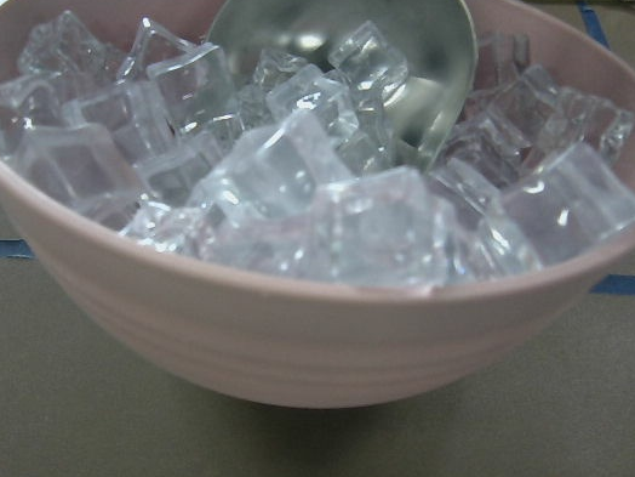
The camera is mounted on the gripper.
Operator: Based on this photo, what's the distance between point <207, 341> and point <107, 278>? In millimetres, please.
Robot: 26 mm
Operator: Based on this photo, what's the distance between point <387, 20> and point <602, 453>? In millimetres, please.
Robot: 185 mm
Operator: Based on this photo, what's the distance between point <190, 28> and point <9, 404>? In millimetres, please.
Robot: 163 mm
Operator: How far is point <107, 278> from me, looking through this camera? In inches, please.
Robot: 4.7 in
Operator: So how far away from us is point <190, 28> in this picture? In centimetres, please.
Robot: 22.6 cm
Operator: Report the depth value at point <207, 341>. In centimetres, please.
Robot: 12.4 cm
